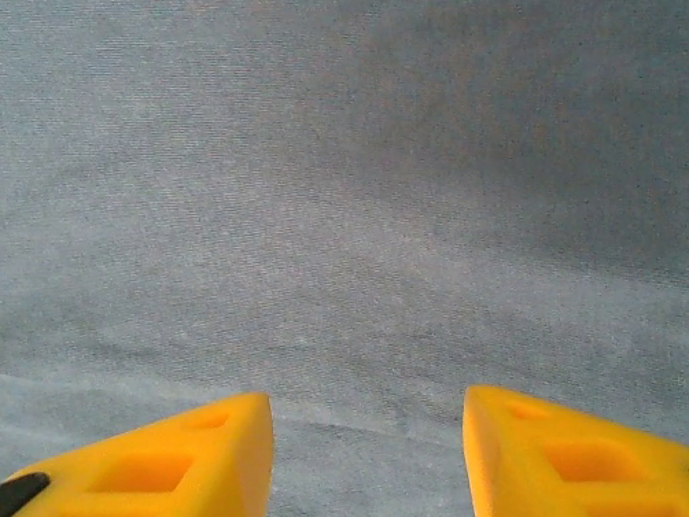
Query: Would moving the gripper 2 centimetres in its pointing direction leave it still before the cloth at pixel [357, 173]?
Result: Yes
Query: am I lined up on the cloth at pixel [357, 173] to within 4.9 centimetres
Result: Yes
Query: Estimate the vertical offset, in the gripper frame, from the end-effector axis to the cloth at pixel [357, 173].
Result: Up 2.4 centimetres
